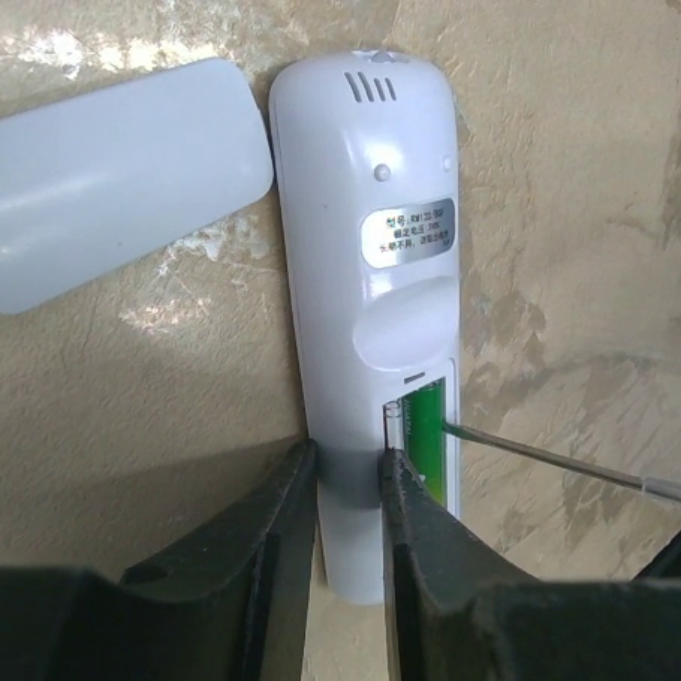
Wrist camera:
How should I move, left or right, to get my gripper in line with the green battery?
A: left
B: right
B
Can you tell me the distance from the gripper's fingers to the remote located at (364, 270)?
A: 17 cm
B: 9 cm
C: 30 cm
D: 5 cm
D
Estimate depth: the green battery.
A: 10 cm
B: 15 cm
B
